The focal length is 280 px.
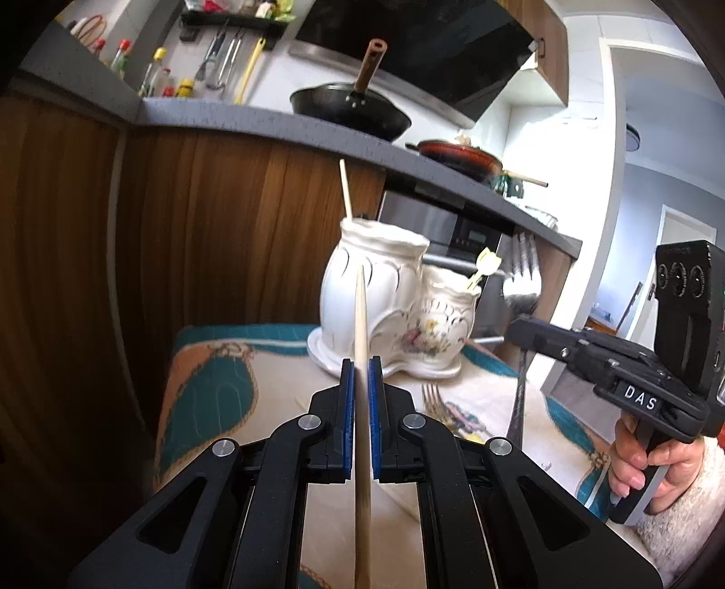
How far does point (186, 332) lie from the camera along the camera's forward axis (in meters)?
0.28

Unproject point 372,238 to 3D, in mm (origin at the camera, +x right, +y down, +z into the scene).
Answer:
(8, -49, 220)

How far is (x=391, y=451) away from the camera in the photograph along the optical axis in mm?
69

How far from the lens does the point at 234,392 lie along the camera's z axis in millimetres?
209

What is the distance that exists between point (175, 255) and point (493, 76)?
1.34 metres

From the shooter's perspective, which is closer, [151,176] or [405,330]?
[405,330]

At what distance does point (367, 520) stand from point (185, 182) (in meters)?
0.45

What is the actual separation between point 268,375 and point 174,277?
28.2cm

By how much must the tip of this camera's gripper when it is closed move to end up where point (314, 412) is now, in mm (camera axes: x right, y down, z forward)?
(-16, 2, -45)

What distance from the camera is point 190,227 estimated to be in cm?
36.6

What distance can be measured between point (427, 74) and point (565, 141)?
2.469ft

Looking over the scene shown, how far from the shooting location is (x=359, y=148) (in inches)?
16.09

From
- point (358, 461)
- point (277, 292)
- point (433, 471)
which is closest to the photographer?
point (433, 471)

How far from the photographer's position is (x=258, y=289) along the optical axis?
1.511ft

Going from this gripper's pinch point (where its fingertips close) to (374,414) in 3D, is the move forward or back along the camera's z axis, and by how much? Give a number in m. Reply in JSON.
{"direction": "back", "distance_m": 0.046}

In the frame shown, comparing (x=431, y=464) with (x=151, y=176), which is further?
(x=151, y=176)

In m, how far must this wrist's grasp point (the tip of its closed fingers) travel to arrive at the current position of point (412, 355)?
0.17

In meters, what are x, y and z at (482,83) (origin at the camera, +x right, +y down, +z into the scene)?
(0.524, -0.949, 0.864)

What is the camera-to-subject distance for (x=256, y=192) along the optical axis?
1.294ft

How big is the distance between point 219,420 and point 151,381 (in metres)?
0.40

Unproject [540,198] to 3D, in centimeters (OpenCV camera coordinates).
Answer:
(88.0, -50.0, 111.5)

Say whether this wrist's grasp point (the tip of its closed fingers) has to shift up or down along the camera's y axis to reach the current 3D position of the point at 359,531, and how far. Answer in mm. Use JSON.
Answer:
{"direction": "down", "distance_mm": 55}

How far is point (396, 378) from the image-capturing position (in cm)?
29.6

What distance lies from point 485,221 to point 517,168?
80.7 centimetres

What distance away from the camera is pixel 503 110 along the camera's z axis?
1.18 m

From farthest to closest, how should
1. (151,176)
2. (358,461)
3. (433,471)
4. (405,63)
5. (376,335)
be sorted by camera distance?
(405,63), (151,176), (376,335), (358,461), (433,471)
